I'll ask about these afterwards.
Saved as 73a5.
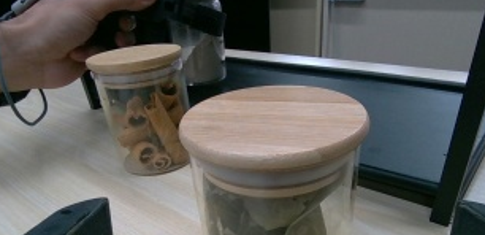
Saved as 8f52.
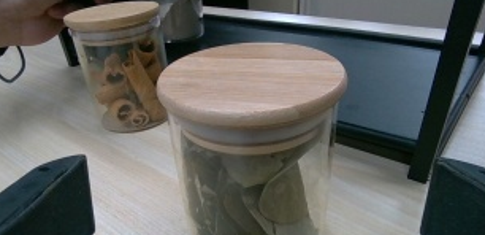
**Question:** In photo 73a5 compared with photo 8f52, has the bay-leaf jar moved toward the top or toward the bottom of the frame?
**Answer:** toward the bottom

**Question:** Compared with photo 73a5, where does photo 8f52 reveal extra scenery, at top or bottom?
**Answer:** bottom

